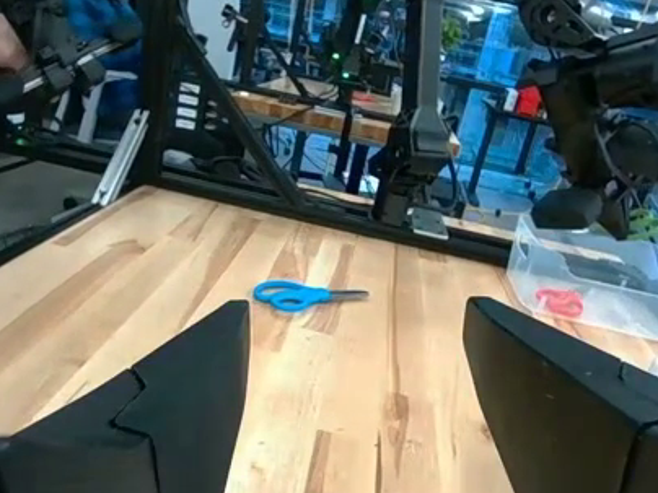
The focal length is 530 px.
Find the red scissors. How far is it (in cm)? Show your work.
Pixel: (562, 300)
Edge pixels: (541, 304), (582, 304)
Size in the image = 582 - 541 = 41 px
True size ≈ 4.5 cm
Depth = focal length * true size / size in the image = 530 * 4.5 / 41 = 58.2 cm
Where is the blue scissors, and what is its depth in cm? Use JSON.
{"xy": [287, 296], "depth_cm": 53.8}
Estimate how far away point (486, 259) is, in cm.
74.0
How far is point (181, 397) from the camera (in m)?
0.07
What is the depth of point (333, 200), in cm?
79.6
